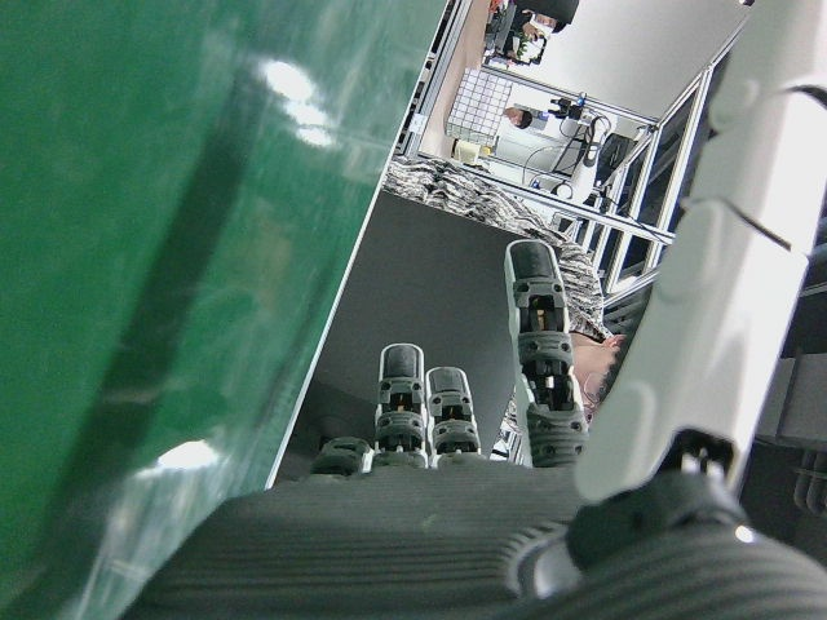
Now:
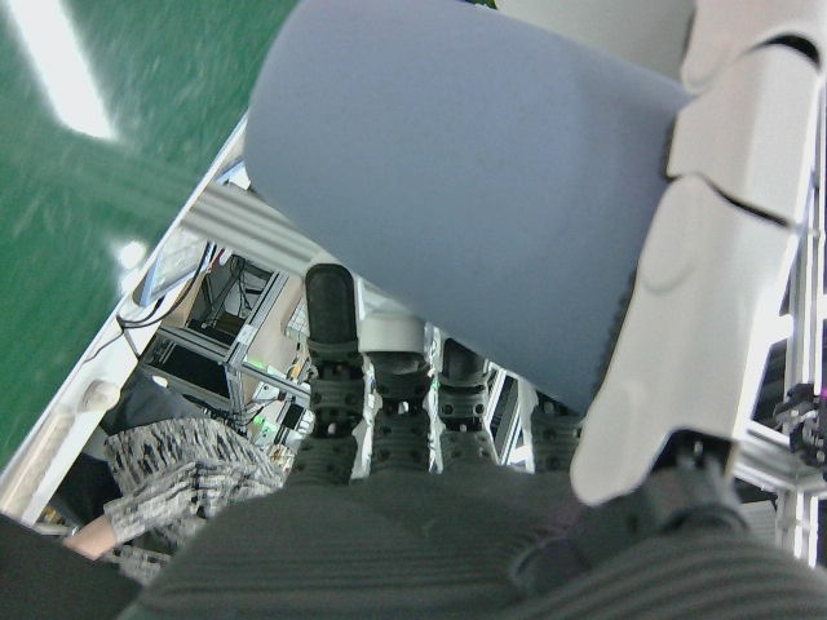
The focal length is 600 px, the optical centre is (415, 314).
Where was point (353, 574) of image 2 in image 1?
moved
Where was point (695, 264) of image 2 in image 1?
moved
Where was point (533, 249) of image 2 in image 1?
out of view
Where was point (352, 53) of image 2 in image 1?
out of view
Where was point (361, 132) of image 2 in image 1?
out of view
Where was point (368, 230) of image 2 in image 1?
out of view
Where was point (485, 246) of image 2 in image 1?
out of view
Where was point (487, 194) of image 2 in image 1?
out of view
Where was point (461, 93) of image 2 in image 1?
out of view
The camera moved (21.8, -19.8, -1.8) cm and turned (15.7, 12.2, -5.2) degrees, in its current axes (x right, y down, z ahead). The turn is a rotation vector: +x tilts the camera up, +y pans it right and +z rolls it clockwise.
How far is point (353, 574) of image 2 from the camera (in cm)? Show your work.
In image 1: it moved, so can't triangulate
Depth by eye: about 7.7 cm
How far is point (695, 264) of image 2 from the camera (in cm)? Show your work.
In image 1: it moved, so can't triangulate
Depth by eye: about 7.0 cm
